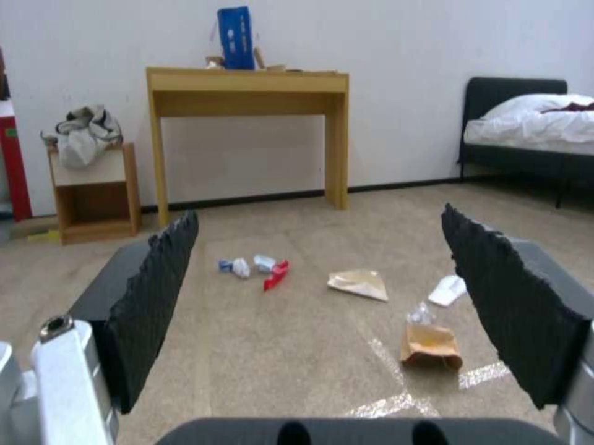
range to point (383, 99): 279 cm
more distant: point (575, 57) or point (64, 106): point (575, 57)
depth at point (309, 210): 236 cm
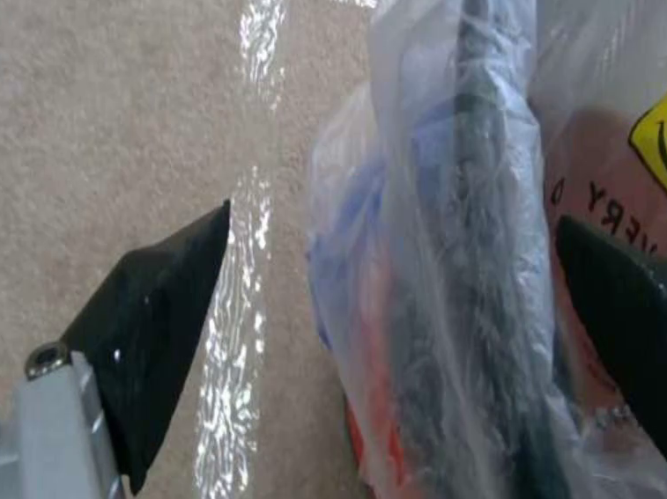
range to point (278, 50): 38 cm
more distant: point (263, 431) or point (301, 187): point (301, 187)
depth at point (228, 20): 38 cm
